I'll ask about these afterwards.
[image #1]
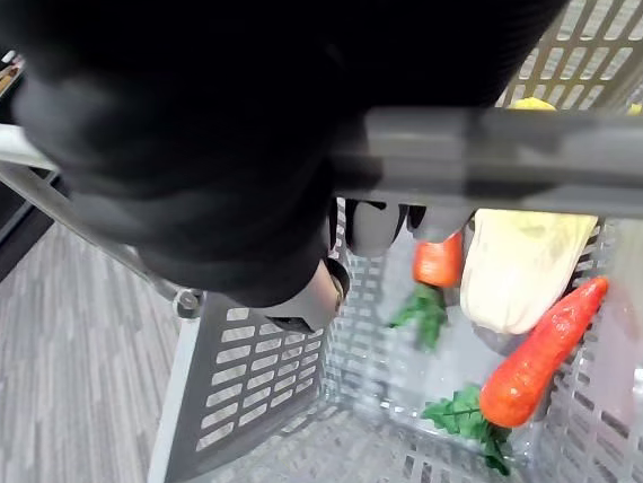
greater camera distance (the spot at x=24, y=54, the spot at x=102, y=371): the spot at x=102, y=371
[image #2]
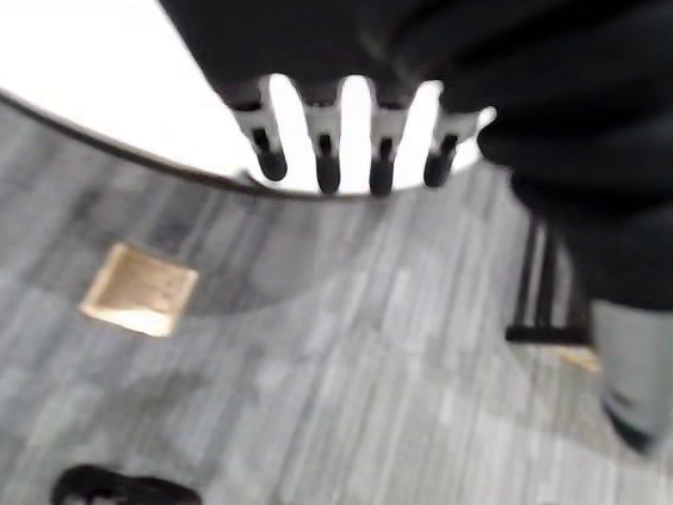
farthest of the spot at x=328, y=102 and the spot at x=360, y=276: the spot at x=360, y=276
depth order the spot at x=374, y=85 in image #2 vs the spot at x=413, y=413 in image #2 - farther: the spot at x=413, y=413 in image #2
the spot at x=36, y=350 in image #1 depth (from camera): 50 inches
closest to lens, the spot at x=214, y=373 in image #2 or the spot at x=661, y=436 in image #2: the spot at x=661, y=436 in image #2
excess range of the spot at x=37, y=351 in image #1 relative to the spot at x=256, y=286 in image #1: 47 inches
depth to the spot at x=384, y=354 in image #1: 14 inches
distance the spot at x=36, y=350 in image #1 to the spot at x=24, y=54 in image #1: 68 inches
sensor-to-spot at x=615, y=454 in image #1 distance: 7 inches
